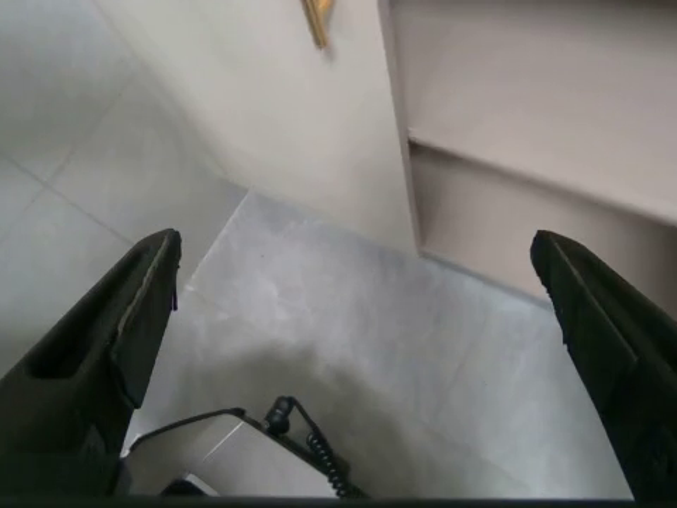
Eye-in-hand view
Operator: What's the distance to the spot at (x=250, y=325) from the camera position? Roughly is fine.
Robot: 89 cm
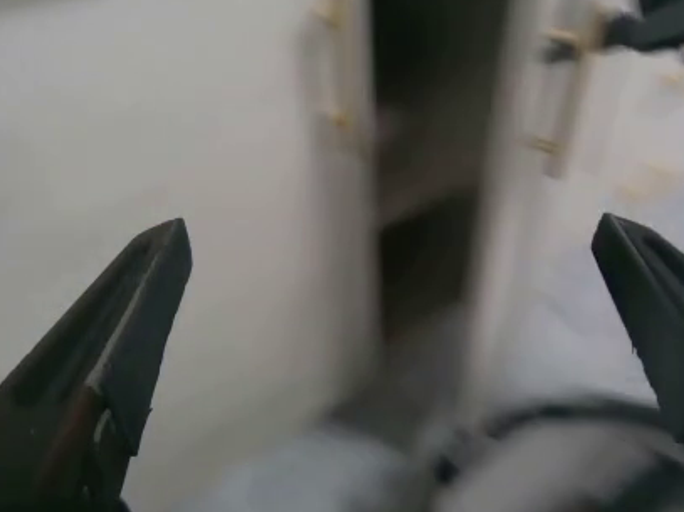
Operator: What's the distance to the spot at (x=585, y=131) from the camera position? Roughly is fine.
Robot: 66 cm
